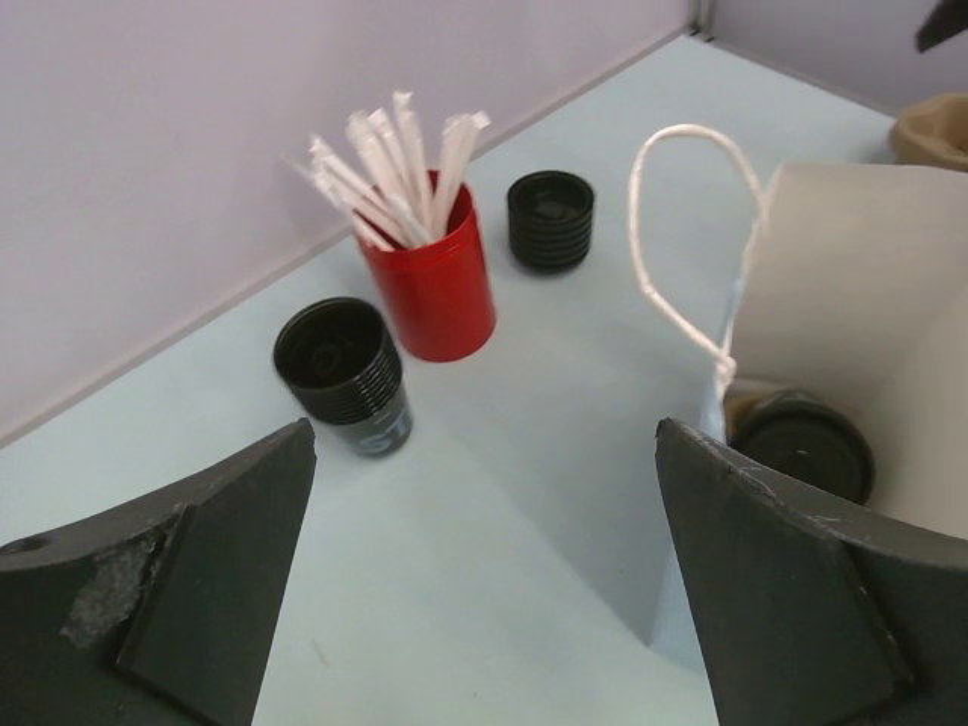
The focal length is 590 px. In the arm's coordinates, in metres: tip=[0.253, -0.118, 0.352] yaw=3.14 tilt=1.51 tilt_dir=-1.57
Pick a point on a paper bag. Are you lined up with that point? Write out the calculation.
Paper bag: pixel (849, 310)
Spot straight below the gripper: (554, 669)
Error right in the picture ≈ 0.210 m
Error up in the picture ≈ 0.177 m
Picture right, in the arm's axes = (cos(yaw), sin(yaw)) = (cos(3.14), sin(3.14)) = (-1.000, 0.002)
Picture up, in the arm's axes = (-sin(yaw), cos(yaw)) = (-0.002, -1.000)
Move = error right × picture right + error up × picture up = 0.210 × (-1.000, 0.002) + 0.177 × (-0.002, -1.000) = (-0.210, -0.177) m
New position = tip + move = (0.253, -0.118) + (-0.210, -0.177) = (0.043, -0.295) m
Distance to move = √((-0.210)² + (-0.177)²) = 0.275 m
Lined up (within 0.02 m)? 0.275 ≥ 0.02, so no
